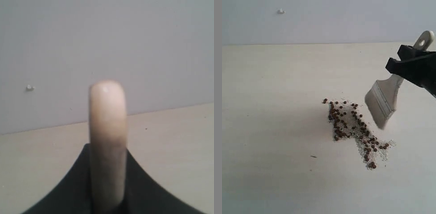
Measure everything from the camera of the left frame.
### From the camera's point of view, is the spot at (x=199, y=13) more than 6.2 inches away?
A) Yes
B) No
A) Yes

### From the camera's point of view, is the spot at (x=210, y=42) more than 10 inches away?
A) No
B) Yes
B) Yes

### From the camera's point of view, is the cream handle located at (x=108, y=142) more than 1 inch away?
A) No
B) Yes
B) Yes

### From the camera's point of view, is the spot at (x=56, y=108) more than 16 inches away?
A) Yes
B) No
A) Yes

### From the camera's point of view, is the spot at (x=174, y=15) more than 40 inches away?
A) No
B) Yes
A) No

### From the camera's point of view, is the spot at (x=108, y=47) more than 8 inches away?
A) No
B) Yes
B) Yes

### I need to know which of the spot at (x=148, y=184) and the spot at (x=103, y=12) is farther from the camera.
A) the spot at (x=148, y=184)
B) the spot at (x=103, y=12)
B) the spot at (x=103, y=12)

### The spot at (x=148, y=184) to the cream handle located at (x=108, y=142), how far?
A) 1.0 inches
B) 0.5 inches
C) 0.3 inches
A) 1.0 inches

